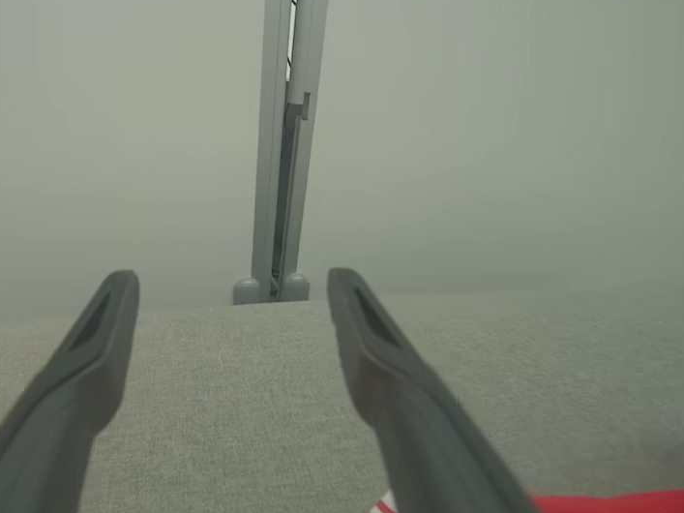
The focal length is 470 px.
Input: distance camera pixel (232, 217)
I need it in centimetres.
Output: That's 64.8 cm.
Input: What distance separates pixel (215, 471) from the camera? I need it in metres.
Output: The camera is 0.235 m from pixel (215, 471).
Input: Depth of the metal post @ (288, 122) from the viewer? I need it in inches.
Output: Somewhere near 24.7 in.
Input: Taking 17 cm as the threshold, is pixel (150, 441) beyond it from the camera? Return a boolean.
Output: true
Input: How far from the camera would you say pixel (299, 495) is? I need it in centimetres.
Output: The depth is 23.2 cm.
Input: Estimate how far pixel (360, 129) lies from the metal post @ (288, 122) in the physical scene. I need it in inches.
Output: 3.9 in or so.
